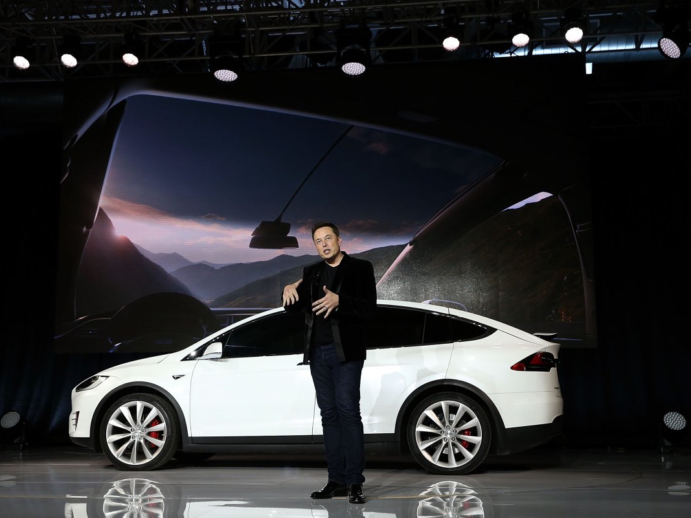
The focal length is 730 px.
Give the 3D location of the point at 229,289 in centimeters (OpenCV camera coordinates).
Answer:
(-137, 36, 865)

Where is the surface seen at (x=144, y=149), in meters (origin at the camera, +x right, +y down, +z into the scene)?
(-2.52, -1.37, 9.12)

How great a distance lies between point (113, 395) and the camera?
6.30m

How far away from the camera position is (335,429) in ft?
15.1

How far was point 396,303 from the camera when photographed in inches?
247

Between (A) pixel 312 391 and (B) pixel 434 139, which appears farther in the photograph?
(B) pixel 434 139

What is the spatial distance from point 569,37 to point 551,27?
1653mm

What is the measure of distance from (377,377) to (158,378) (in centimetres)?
187

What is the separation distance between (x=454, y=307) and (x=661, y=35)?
13.0 feet

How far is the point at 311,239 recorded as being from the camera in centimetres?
863

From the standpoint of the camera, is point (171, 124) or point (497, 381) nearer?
point (497, 381)

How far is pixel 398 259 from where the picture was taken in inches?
335

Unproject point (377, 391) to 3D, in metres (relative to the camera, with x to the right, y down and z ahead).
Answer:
(0.26, 1.08, 5.97)

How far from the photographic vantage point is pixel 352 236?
340 inches

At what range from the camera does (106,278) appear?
28.9 ft

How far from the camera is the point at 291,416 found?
601cm

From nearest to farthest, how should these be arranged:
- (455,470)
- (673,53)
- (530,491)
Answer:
(530,491), (455,470), (673,53)

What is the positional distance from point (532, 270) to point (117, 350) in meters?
4.88

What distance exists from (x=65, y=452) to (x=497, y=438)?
213 inches

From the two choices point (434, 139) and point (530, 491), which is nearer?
point (530, 491)

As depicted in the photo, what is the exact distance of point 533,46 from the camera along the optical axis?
9285 mm

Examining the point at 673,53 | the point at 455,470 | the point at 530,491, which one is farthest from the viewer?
the point at 673,53

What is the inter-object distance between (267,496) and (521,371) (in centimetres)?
228
